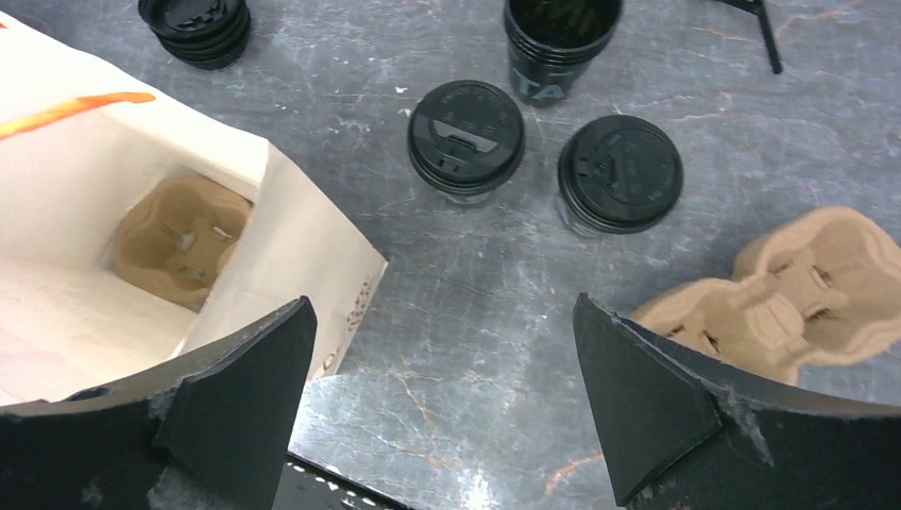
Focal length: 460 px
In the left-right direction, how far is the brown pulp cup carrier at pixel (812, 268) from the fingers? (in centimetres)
30.3 cm to the right, approximately.
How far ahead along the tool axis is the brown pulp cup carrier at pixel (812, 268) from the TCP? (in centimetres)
14.9 cm along the approach axis.
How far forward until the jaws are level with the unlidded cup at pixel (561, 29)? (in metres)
Something like 0.327 m.
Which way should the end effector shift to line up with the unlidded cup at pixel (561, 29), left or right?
From what I can see, right.
